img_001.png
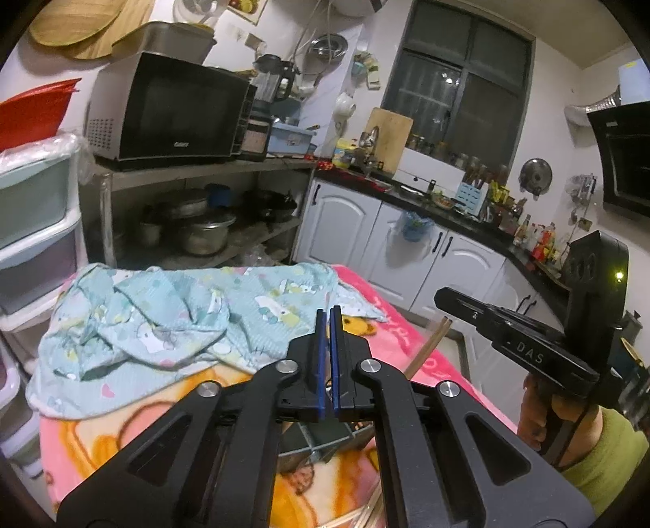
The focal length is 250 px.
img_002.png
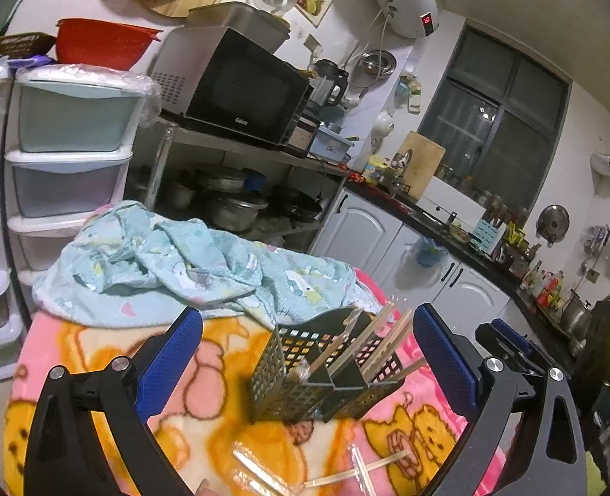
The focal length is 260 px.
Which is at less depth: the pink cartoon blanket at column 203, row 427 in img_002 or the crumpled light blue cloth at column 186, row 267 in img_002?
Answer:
The closer one is the pink cartoon blanket.
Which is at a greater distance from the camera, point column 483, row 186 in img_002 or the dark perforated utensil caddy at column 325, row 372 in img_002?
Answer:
Point column 483, row 186 in img_002 lies farther out.
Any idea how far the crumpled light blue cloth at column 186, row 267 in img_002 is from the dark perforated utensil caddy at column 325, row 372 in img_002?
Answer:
approx 11.9 inches
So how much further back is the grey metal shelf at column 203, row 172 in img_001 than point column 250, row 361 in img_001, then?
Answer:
By about 10.3 inches.
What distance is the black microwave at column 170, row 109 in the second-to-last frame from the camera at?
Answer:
The camera is 17.3 inches from the black microwave at column 170, row 109 in the second-to-last frame.
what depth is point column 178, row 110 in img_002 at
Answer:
Its depth is about 20.6 inches.
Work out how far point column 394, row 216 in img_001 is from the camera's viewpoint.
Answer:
Estimated at 52.9 inches.
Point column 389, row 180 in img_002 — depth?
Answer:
70.2 inches, roughly.
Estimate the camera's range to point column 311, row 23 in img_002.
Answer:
38.6 inches, roughly.
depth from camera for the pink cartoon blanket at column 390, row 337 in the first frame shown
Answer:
Close to 20.9 inches.
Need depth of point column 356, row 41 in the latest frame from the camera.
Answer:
That's 51.2 inches.
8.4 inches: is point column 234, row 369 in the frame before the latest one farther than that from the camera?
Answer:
Yes
